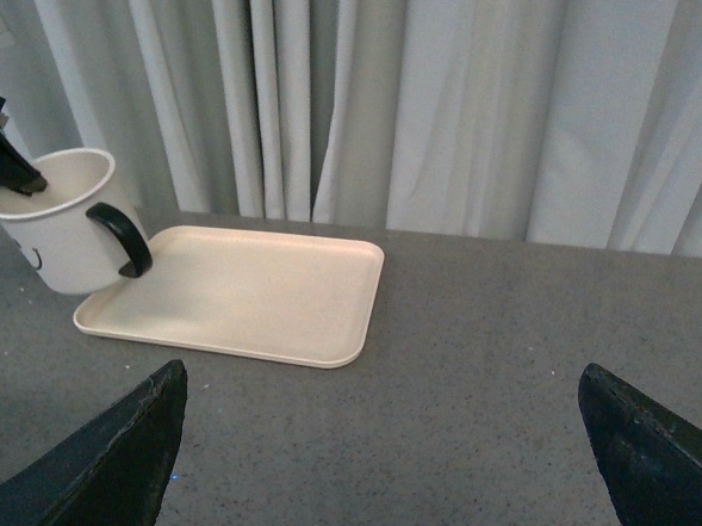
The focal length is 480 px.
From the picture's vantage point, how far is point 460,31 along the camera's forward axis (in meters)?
0.509

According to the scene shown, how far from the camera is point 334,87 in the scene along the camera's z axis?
58.6 cm

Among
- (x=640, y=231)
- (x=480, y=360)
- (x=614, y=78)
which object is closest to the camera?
(x=480, y=360)

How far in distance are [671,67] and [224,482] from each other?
1.879 feet

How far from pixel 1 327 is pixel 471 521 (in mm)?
494

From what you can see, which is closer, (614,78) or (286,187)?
(614,78)

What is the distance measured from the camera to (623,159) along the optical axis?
1.770 feet

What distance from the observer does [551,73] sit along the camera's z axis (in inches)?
21.40

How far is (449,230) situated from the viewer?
0.663 m

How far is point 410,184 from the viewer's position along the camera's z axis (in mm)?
625

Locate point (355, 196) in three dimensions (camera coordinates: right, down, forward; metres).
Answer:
(0.007, -0.096, 0.685)

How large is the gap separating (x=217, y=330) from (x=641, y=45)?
513 millimetres

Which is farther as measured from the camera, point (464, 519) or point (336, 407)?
point (336, 407)

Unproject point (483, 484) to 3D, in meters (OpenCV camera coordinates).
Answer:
(0.096, 0.161, 0.340)

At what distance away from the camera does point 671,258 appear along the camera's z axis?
2.024ft

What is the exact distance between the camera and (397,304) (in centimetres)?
52.7

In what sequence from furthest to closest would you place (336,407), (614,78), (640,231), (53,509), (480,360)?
(640,231), (614,78), (480,360), (336,407), (53,509)

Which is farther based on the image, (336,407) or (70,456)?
(336,407)

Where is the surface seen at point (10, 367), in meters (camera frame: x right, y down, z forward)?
(-0.323, 0.099, 0.439)

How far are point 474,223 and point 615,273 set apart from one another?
0.598 feet

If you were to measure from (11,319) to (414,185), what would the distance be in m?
0.492

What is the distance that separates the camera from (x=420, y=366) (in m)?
0.443

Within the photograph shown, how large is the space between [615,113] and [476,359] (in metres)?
0.311
